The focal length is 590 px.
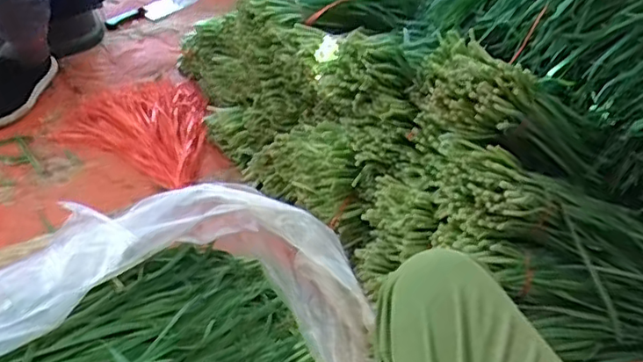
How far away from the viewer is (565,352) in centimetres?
76.7

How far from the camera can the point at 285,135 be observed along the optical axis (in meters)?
1.013

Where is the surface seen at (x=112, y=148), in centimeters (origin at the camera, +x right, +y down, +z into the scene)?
(-40.2, -6.4, 114.5)

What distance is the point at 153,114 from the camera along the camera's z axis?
1.190m

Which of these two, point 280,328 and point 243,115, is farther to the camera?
point 243,115

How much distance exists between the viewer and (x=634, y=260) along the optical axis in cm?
86.9

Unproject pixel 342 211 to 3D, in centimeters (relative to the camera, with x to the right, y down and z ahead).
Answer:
(3.1, 4.6, 90.1)

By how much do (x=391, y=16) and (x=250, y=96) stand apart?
31.3 centimetres

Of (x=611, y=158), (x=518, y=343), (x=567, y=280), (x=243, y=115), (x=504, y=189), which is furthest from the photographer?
(x=243, y=115)

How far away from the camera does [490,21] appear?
43.16 inches

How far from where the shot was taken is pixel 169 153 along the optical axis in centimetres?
115.1

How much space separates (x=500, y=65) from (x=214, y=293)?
1.632ft

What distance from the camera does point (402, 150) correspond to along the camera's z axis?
2.705 ft

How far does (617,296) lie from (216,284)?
560 millimetres

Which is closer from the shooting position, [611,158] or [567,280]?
[567,280]

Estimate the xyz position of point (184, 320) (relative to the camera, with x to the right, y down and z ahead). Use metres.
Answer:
(-0.181, 0.184, 0.787)

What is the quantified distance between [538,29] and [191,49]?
0.702 meters

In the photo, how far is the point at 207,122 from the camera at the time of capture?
1.172m

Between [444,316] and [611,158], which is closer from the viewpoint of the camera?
[444,316]

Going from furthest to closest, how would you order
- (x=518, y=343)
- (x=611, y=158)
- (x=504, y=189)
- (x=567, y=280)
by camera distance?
(x=611, y=158), (x=567, y=280), (x=504, y=189), (x=518, y=343)

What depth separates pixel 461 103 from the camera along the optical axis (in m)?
0.741

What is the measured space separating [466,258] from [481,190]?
0.184m

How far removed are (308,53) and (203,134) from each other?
0.327 meters
